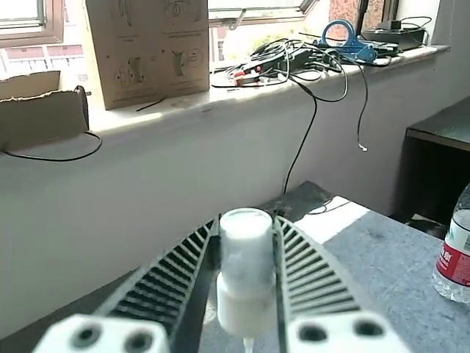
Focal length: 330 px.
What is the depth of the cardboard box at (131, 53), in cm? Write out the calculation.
Physical span ≈ 18.3 cm
Opposite edges: (85, 54), (208, 52)
Span in the image = sqrt((208 - 85)^2 + (54 - 52)^2) = 123 px
Distance from the camera = focal length * physical span / span in the image = 330 * 18.3 / 123 = 49.1 cm
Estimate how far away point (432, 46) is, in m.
1.03
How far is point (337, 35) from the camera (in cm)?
86.1
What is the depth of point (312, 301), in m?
0.09
